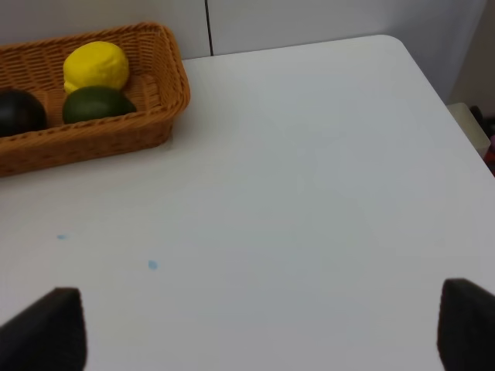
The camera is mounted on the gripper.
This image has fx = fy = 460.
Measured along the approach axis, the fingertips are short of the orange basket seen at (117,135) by 373 millimetres.
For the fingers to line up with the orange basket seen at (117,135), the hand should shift 138 millimetres to the left.
